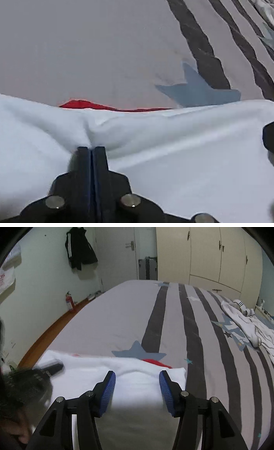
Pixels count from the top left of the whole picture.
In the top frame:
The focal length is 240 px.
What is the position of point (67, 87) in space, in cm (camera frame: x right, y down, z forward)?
(-5.1, -1.8, 17.0)

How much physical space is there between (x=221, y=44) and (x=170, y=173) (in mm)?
230

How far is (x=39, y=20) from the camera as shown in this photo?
205mm

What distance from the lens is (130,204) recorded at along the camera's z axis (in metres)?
0.08

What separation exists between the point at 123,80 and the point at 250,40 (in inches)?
11.64

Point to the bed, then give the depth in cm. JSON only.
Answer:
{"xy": [36, 12], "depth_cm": 21.1}

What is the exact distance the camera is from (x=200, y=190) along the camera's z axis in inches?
5.73

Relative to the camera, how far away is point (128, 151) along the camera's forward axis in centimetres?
14.3

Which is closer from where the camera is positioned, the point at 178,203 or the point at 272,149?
the point at 178,203

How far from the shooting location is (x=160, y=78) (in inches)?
8.45

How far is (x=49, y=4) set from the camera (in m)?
0.23

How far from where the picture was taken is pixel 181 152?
15.4 cm

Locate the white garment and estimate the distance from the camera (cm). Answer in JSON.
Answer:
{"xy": [24, 144], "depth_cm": 12.0}

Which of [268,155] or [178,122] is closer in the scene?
[178,122]

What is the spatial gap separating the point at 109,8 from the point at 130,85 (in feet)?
0.39

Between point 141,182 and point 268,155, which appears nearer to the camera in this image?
point 141,182

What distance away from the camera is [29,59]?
0.17 meters

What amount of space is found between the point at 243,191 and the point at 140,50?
0.16 meters

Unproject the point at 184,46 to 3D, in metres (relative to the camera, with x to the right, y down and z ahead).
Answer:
(0.058, -0.074, 0.267)
